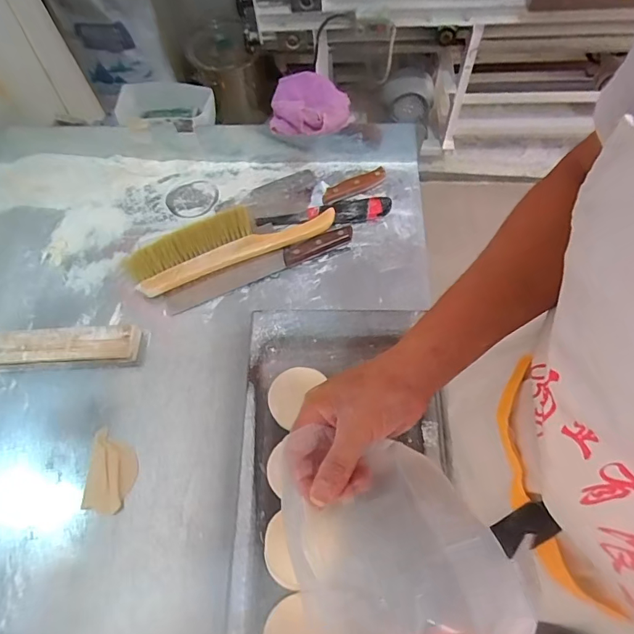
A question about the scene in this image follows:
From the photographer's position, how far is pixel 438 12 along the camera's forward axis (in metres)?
1.396

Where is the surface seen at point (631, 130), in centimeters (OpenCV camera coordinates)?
(14.2, -8.4, 19.9)

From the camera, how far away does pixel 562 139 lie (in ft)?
7.127

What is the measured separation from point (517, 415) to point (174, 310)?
527mm

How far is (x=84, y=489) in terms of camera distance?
1.957 ft

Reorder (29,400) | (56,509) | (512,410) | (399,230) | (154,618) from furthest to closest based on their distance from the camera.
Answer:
(399,230) > (29,400) > (56,509) > (154,618) > (512,410)

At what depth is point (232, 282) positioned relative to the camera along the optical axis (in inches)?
28.60

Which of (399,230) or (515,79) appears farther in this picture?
(515,79)

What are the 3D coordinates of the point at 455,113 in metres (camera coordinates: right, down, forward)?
(0.562, -0.824, 1.781)

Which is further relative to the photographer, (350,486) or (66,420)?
(66,420)

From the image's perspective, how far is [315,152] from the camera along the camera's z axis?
0.861 m

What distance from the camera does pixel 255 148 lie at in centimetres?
85.5

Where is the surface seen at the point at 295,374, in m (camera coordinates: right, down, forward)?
(-0.030, 0.082, 0.628)

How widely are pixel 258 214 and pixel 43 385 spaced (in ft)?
1.433

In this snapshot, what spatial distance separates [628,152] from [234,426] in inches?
21.89

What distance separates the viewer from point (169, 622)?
0.529m

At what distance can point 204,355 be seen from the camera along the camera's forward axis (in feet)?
2.222

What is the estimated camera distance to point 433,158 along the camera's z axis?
1.993 metres

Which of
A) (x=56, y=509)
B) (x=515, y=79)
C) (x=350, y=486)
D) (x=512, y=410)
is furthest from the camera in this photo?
(x=515, y=79)

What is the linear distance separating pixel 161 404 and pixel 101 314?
0.669 feet

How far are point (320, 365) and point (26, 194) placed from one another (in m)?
0.639

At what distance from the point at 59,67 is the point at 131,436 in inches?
34.16

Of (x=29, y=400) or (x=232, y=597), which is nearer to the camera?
(x=232, y=597)
